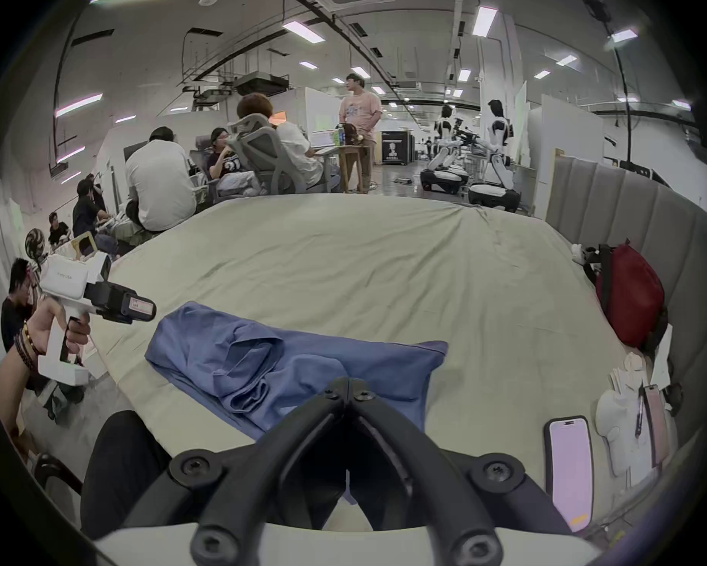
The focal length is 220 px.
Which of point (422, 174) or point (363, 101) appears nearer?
point (363, 101)

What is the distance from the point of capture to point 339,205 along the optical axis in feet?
2.894

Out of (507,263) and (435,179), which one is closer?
(507,263)

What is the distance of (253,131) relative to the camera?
98.8 cm

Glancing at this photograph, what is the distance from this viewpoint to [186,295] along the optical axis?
1.299ft

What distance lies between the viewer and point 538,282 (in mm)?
388

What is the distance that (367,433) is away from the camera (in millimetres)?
69

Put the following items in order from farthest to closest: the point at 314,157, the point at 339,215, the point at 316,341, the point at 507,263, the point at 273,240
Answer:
the point at 314,157 → the point at 339,215 → the point at 273,240 → the point at 507,263 → the point at 316,341

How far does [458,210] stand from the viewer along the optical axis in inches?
32.23

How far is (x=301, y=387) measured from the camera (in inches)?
7.84

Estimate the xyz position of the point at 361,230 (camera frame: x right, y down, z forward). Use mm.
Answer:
(23, -156, 634)

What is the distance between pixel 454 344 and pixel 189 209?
163.0 cm

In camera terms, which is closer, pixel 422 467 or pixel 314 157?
pixel 422 467

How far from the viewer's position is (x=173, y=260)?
1.818ft

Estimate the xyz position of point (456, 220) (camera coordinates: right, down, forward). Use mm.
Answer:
(372, -224, 710)

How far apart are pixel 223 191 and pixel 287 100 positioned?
5.744 meters

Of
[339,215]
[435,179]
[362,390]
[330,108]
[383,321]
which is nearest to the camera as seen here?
[362,390]

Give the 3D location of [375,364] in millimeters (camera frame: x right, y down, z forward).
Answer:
(22, 82, 208)

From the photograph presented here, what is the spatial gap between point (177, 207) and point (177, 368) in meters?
1.370

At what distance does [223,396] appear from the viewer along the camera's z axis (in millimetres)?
194

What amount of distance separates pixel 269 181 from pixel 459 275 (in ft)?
4.479

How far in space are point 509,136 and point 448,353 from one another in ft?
10.196

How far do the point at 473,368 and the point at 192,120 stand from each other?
8013mm
